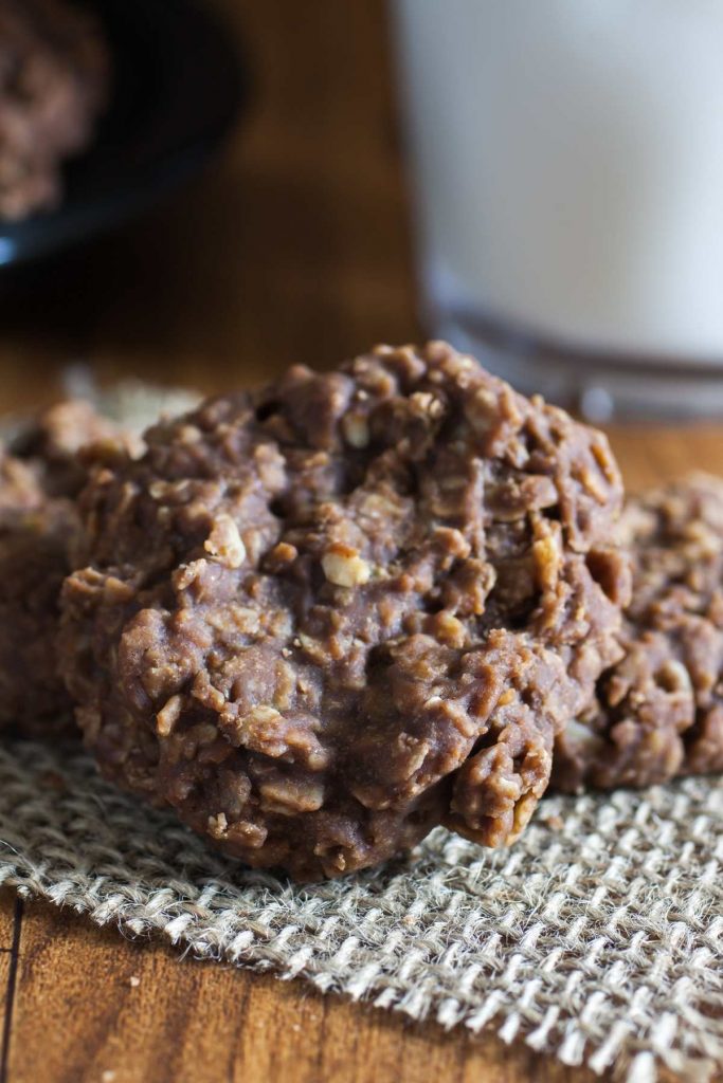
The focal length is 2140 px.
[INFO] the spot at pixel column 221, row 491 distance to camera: 24 cm
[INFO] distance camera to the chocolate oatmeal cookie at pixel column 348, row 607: 23 cm
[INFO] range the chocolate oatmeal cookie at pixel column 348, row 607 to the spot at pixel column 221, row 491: 2 cm
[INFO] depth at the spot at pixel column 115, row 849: 23 cm
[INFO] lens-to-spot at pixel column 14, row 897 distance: 23 cm
